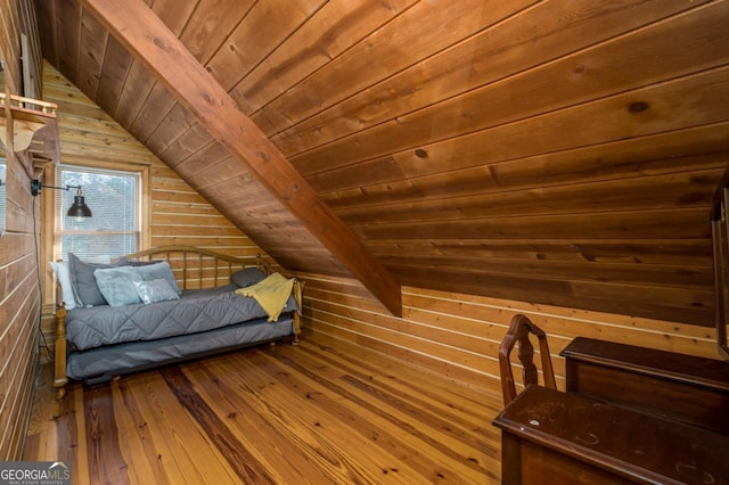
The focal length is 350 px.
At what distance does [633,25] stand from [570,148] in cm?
43

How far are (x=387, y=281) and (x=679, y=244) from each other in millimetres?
1950

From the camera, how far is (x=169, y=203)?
12.6ft

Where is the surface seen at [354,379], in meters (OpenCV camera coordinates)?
(-0.08, 1.09, 2.80)

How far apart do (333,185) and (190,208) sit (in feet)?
7.94

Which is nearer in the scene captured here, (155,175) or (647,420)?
(647,420)

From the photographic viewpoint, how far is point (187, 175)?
3.71 meters

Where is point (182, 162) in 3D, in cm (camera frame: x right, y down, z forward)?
(-176, -78, 343)

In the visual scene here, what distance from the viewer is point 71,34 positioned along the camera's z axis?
2463 millimetres

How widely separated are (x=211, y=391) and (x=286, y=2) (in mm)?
2481

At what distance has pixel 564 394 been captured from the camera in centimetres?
117

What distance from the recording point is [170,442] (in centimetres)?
193

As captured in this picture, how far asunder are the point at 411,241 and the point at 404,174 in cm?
65

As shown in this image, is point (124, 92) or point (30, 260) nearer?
point (30, 260)

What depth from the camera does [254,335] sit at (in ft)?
11.1

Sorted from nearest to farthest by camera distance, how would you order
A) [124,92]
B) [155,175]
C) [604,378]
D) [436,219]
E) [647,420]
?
[647,420]
[604,378]
[436,219]
[124,92]
[155,175]

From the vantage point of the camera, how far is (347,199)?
237 cm

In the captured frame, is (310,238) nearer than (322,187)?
No

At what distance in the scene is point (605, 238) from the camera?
1.57 m

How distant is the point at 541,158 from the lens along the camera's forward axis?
1378mm

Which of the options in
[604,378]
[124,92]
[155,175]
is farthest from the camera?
[155,175]

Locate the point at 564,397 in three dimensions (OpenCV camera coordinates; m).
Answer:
(0.64, 0.50, 1.14)

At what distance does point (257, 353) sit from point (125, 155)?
240 centimetres
